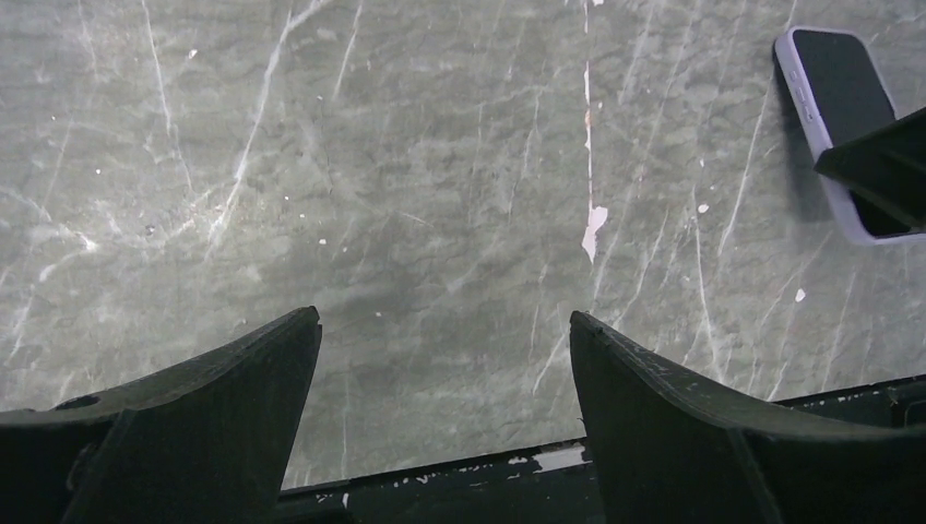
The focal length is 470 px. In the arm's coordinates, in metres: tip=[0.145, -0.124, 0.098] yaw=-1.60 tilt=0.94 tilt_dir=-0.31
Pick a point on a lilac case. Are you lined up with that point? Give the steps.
Lilac case: at (859, 237)
Spot straight below the gripper: (384, 300)
Gap right in the picture ≈ 0.277 m
Gap up in the picture ≈ 0.037 m
Picture right, in the arm's axes = (cos(yaw), sin(yaw)) = (cos(-1.60), sin(-1.60)) = (-0.029, -1.000)
Picture up, in the arm's axes = (-sin(yaw), cos(yaw)) = (1.000, -0.029)
Move = gap right * picture right + gap up * picture up = 0.277 * (-0.029, -1.000) + 0.037 * (1.000, -0.029) = (0.029, -0.278) m
Goal = tip + move = (0.145, -0.124) + (0.029, -0.278) = (0.174, -0.402) m
Distance to move = sqrt(0.029^2 + (-0.278)^2) = 0.280 m
Lined up (within 0.02 m)? 0.280 >= 0.02, so no
